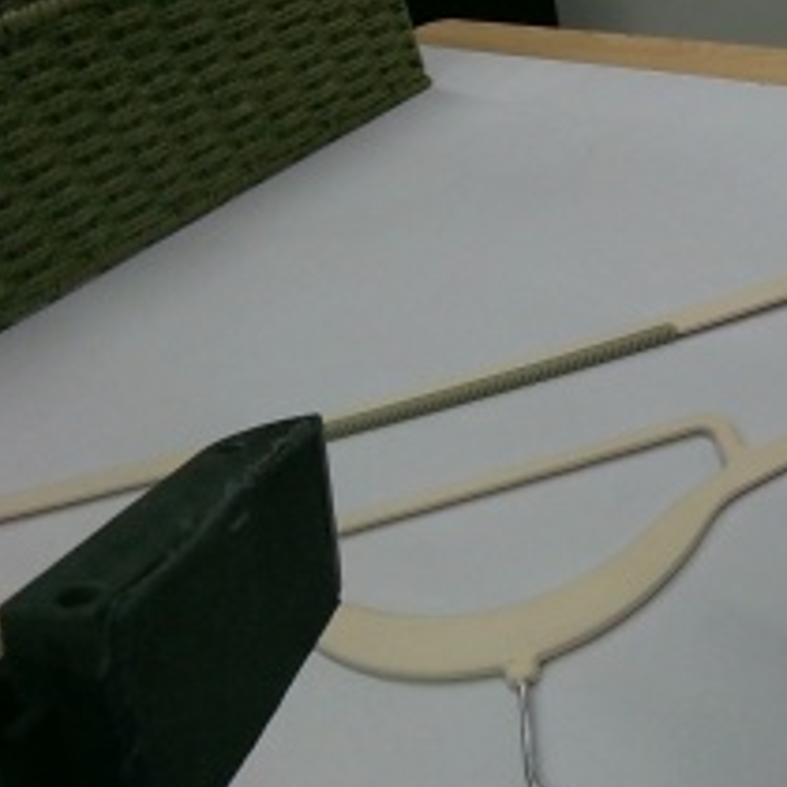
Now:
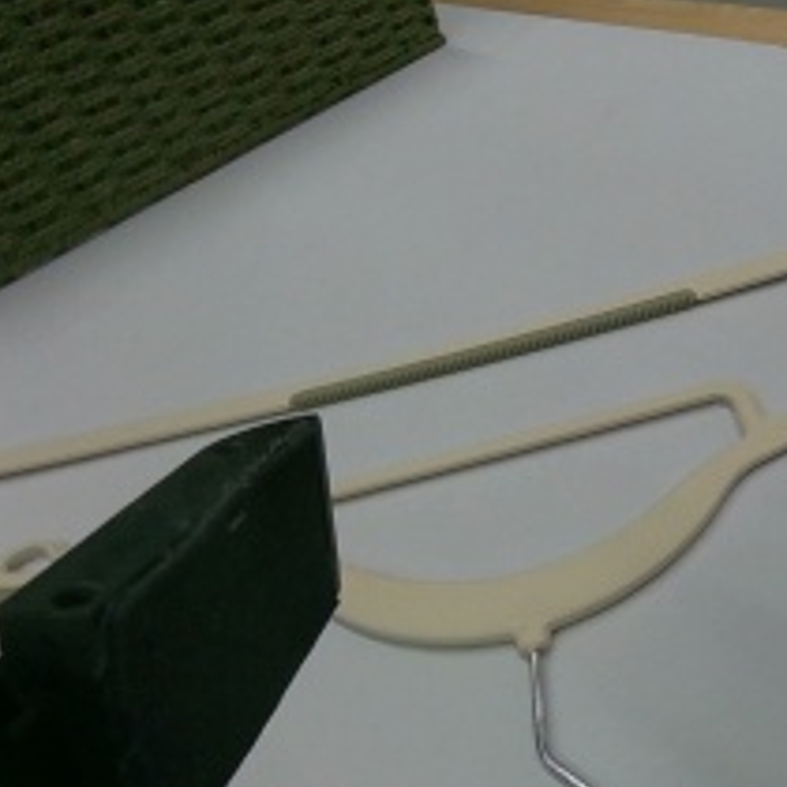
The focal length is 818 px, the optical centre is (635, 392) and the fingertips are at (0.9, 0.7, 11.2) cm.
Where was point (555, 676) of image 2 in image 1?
[543, 707]
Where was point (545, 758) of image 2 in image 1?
out of view
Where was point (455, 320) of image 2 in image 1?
[444, 357]
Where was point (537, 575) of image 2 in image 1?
[526, 606]
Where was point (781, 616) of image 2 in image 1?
[766, 640]
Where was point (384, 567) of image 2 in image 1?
[375, 602]
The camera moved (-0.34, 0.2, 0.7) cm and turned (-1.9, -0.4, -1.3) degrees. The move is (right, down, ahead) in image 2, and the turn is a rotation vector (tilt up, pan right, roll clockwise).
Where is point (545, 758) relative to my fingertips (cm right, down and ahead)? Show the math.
Same point in image 1: out of view, so can't triangulate
Depth by eye ≈ 18.2 cm
Right of the camera = (x − centre x) × depth ÷ focal length = (545 − 635) × 18.2 ÷ 818 = -2.0 cm
Down from the camera = (y − centre y) × depth ÷ focal length = (758 − 392) × 18.2 ÷ 818 = 8.1 cm
Offset = (right, down, depth) − fingertips = (-2.0, 8.1, 18.2) − (0.9, 0.7, 11.2) = (-2.9, 7.4, 7.0) cm
If I closed now, would that point be between the fingertips? no
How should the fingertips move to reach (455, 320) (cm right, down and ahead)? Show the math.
Same point in image 1: (444, 357)
Lens distortion: small
With the camera's turn undone = (444, 357) rotated by (1.9, 0.4, 1.3) degrees = (451, 326)
Parallax in y = 326 − 320 = 6 px, too small to triangulate
Depth by eye ≈ 31.1 cm
Right of the camera = (x − centre x) × depth ÷ focal length = (455 − 635) × 31.1 ÷ 818 = -6.8 cm
Down from the camera = (y − centre y) × depth ÷ focal length = (320 − 392) × 31.1 ÷ 818 = -2.7 cm
Offset = (right, down, depth) − fingertips = (-6.8, -2.7, 31.1) − (0.9, 0.7, 11.2) = (-7.7, -3.4, 19.9) cm
If I closed now, would that point be between the fingertips? no
